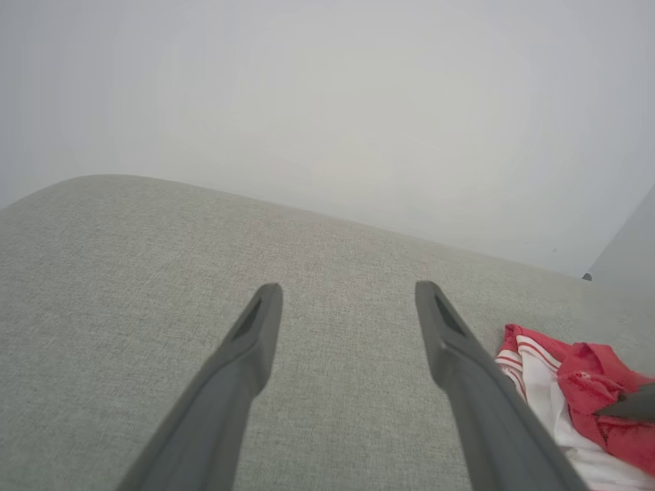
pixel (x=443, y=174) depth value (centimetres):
59.4
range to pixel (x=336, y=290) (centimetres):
30.3
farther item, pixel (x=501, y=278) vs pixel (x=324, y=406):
pixel (x=501, y=278)
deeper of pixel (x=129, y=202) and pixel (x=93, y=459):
pixel (x=129, y=202)
